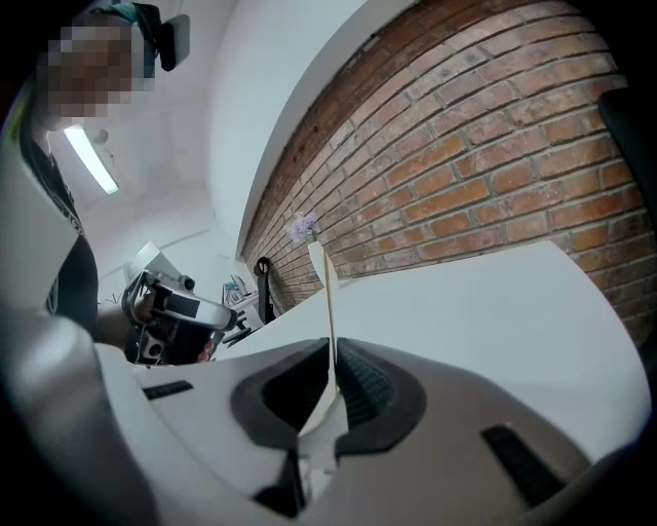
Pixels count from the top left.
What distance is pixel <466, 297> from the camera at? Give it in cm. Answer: Around 23 cm
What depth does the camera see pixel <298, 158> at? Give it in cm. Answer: Around 65 cm
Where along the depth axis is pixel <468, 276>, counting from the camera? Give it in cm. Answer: Around 27 cm
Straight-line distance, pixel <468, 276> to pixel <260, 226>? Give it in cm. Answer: Around 145 cm
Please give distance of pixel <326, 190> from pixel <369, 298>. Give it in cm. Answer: Around 46 cm
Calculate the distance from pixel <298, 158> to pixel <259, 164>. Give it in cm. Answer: Around 20 cm
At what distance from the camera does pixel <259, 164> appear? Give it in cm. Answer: Around 65 cm
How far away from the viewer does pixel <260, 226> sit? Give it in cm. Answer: Around 131 cm
